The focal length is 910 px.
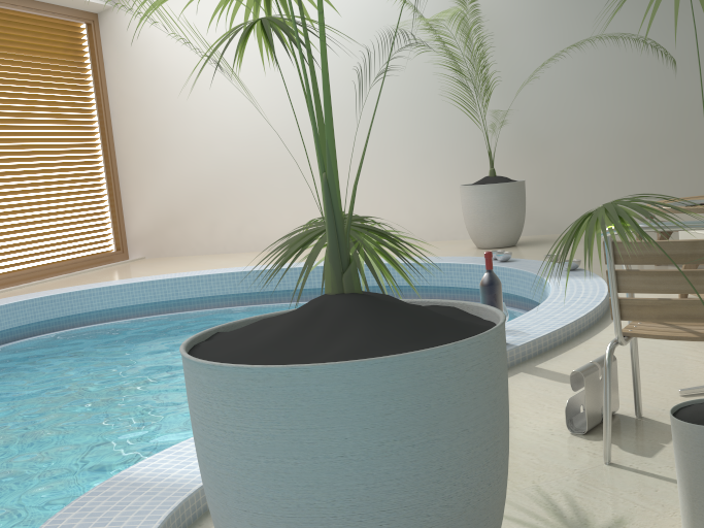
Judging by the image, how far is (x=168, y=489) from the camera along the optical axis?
2.69m

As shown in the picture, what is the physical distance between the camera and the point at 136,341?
7176 millimetres

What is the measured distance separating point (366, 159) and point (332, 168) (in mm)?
8719

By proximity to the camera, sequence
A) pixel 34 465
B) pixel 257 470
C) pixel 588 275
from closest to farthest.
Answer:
pixel 257 470, pixel 34 465, pixel 588 275

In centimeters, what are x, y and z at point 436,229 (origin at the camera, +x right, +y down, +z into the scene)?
(96, -39, 1032)

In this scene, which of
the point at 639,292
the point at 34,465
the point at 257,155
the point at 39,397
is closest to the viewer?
the point at 639,292

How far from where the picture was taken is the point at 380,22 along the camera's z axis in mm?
10211

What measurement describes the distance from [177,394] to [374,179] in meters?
5.60

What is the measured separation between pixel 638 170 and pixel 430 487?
852 cm

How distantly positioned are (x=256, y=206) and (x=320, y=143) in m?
9.27

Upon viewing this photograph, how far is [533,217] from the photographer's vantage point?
995 cm

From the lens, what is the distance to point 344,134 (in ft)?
34.5

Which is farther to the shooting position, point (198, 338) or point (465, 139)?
point (465, 139)

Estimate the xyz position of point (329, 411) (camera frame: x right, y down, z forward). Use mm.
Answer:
(-38, 253, 1563)

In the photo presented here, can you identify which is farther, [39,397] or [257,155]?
[257,155]

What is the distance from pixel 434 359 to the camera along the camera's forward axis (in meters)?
1.59

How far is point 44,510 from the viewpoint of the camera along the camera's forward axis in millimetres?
3603

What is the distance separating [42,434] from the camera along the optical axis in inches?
186

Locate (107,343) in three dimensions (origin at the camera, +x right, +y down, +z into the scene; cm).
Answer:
(-189, 62, 721)

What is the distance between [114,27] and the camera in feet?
37.0

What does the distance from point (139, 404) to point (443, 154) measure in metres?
5.85

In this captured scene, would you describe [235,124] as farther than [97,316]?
Yes

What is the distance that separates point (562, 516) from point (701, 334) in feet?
2.60
